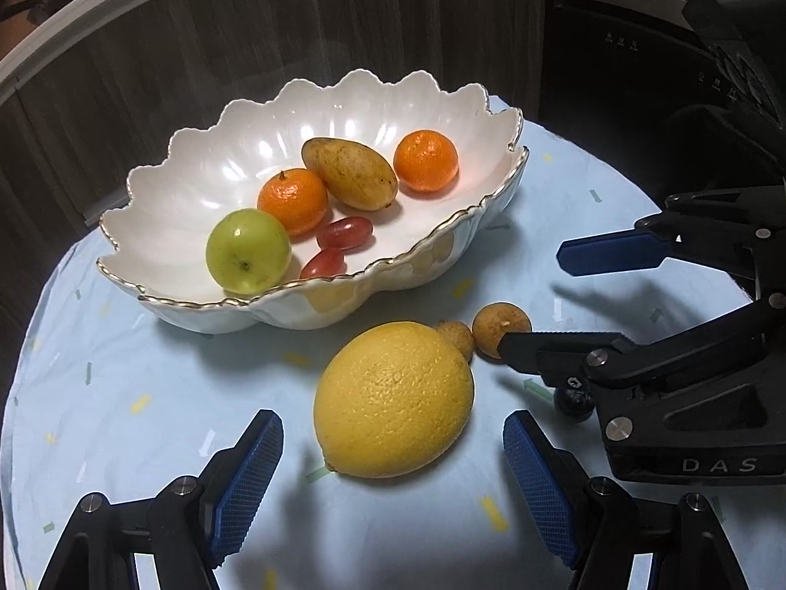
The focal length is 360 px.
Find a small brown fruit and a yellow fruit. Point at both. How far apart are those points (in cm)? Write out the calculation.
Small brown fruit: pixel (501, 318), depth ≈ 15.0 cm
Yellow fruit: pixel (395, 396), depth ≈ 10.7 cm
Difference in the image plane ≈ 5.2 cm
Depth difference = 15.0 - 10.7 = 4.3 cm
Distance = √(difference in the image plane² + depth difference²) = √(5.2² + 4.3²) = 6.7 cm
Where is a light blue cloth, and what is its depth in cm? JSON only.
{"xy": [395, 579], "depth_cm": 10.7}
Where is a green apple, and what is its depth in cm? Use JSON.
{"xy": [247, 252], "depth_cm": 16.6}
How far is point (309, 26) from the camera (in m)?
0.42
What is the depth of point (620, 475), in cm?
7.0
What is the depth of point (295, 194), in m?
0.20
